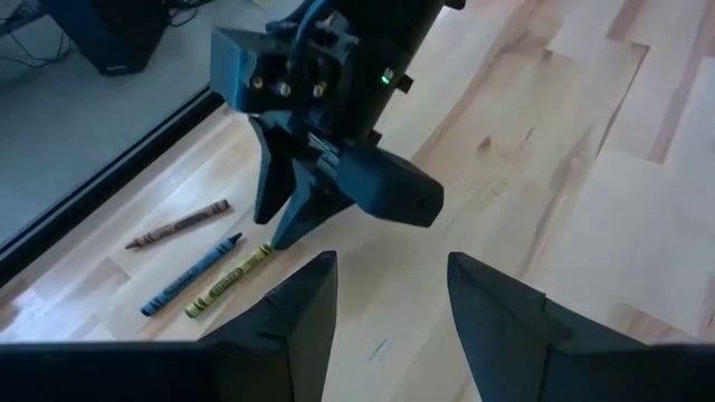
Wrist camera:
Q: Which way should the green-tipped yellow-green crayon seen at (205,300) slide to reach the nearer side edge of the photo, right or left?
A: Left
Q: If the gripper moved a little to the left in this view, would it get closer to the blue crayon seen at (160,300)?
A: Yes
